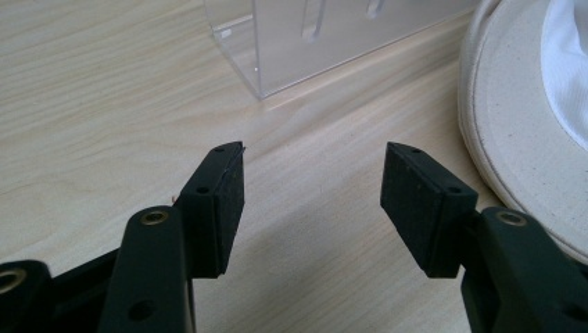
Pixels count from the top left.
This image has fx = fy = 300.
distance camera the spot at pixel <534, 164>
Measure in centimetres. That's 13.2 centimetres.
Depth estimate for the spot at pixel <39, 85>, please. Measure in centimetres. Looks like 16.2 centimetres.
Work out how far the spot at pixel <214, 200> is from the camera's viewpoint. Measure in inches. Roughly 2.8 inches from the viewpoint.
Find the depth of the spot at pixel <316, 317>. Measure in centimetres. Its depth is about 11.3 centimetres.
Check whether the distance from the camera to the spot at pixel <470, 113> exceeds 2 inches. Yes
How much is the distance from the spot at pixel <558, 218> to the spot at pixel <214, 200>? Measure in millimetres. The distance is about 135 millimetres.
